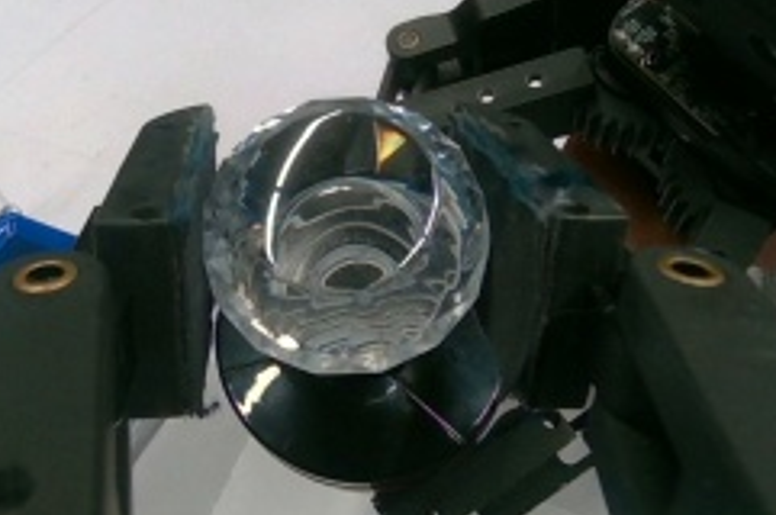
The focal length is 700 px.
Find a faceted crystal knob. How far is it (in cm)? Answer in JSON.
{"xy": [346, 236], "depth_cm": 9.4}
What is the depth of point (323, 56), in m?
0.37
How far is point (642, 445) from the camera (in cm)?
7.4
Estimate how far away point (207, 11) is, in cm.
39.5
